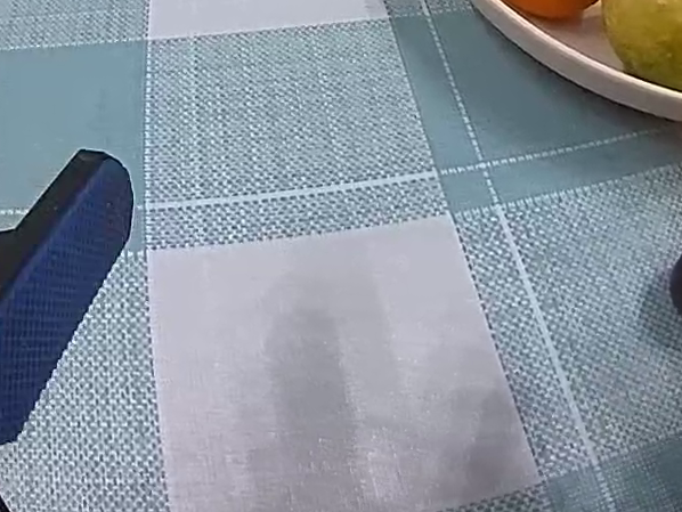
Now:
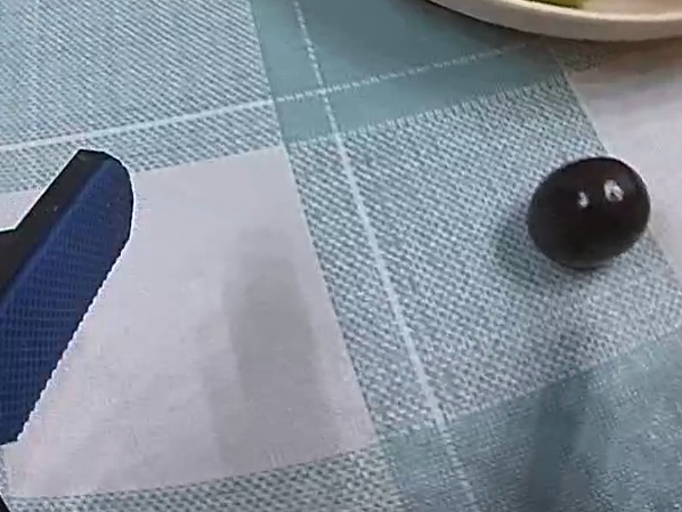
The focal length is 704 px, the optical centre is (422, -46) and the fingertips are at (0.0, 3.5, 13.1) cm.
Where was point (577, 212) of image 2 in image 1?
out of view
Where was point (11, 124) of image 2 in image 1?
[173, 182]
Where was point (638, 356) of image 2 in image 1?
out of view
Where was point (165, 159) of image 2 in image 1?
[336, 223]
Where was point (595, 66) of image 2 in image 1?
out of view
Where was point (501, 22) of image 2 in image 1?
[643, 108]
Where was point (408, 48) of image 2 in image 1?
[557, 128]
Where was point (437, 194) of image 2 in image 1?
[589, 263]
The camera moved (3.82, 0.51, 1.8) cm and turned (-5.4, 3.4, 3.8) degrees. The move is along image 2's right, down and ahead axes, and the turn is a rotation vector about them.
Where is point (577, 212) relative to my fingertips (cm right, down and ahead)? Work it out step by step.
Same point in image 1: out of view, so can't triangulate
Estimated depth ~ 15.4 cm
Right of the camera ~ 3.6 cm
Down from the camera ~ 6.0 cm
Offset = (right, down, depth) - fingertips = (3.6, 6.0, 15.4) - (0.0, 3.5, 13.1) = (3.6, 2.5, 2.3) cm
Would the fingertips close on that exact spot? no
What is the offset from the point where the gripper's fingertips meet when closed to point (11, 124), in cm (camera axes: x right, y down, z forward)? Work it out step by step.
Same point in image 1: (173, 182)
Lens distortion: too large to triangulate
Estimated depth ~ 17.6 cm
Right of the camera ~ -12.0 cm
Down from the camera ~ 5.0 cm
Offset = (right, down, depth) - fingertips = (-12.0, 5.0, 17.6) - (0.0, 3.5, 13.1) = (-12.0, 1.5, 4.5) cm
Would the fingertips close on that exact spot? no
